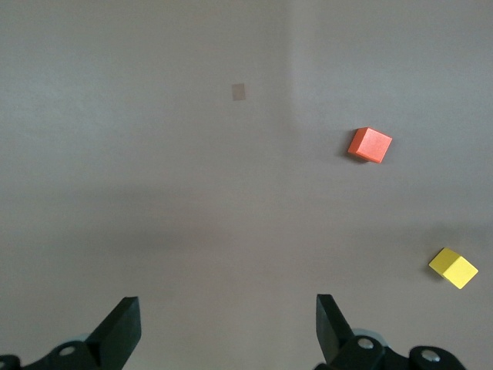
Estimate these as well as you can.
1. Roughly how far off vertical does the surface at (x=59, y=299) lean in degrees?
~90 degrees
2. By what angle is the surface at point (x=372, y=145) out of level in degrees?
~2 degrees
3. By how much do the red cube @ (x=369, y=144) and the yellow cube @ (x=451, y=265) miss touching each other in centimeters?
~23.2 centimetres
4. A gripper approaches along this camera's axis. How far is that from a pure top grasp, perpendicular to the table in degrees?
~9 degrees
